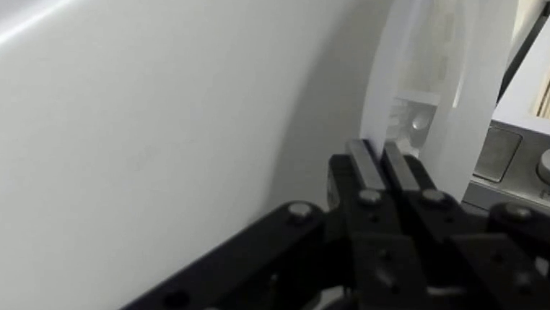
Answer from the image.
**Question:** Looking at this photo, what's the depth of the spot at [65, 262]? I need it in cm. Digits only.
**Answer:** 14.0

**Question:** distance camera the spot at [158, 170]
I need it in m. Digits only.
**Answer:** 0.157

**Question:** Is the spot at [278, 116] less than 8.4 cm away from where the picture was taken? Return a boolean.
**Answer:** False

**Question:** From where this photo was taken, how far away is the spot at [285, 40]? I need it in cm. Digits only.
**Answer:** 18.9

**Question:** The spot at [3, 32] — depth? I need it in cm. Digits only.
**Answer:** 10.8

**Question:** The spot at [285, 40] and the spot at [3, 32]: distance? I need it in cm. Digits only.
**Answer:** 10.5

